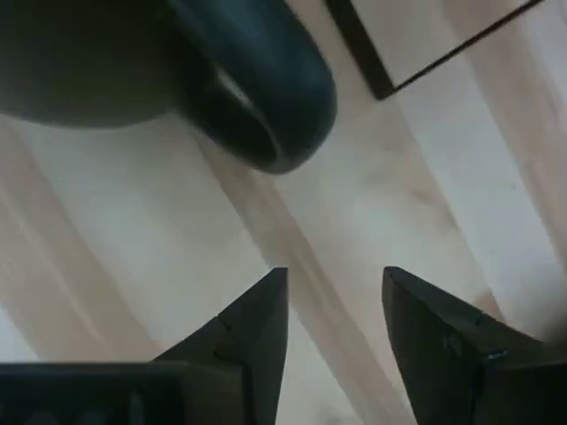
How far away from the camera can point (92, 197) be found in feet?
0.490

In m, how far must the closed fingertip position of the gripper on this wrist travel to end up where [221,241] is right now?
0.064

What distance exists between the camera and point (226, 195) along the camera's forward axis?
0.518ft

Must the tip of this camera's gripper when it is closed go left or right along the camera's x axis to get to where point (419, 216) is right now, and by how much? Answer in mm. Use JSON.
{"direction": "right", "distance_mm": 47}

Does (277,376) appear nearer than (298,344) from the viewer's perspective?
Yes

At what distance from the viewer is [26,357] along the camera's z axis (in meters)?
0.145

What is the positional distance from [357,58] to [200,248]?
0.346ft

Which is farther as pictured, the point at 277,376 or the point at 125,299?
the point at 125,299

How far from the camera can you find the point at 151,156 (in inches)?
6.03

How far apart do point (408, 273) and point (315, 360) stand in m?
0.083

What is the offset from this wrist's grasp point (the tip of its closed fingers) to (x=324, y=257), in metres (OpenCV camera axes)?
(0.003, 0.000, 0.056)

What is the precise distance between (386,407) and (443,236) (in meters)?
0.082

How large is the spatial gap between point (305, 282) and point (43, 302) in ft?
0.331

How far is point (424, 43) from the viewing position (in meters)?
0.173

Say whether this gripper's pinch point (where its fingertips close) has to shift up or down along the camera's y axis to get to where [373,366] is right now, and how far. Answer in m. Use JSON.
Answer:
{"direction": "down", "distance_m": 0.049}

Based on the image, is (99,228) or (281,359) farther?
(99,228)

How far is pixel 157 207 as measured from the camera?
0.503 feet

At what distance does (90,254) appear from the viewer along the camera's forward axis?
0.489 ft

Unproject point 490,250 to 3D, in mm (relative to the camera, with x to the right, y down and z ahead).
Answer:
(99, 18, 178)

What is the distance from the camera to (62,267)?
14.7 centimetres

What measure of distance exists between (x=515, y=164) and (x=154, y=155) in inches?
6.54

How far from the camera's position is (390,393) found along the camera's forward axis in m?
0.169

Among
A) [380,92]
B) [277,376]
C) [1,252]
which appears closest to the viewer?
[277,376]

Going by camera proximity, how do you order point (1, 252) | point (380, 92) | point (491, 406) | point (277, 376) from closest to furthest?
1. point (491, 406)
2. point (277, 376)
3. point (1, 252)
4. point (380, 92)

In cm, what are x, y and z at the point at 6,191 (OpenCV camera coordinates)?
(-10.2, -0.8, 14.4)

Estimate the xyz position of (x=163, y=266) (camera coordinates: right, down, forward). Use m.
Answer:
(-0.047, 0.021, 0.154)

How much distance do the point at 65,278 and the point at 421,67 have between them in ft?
0.569
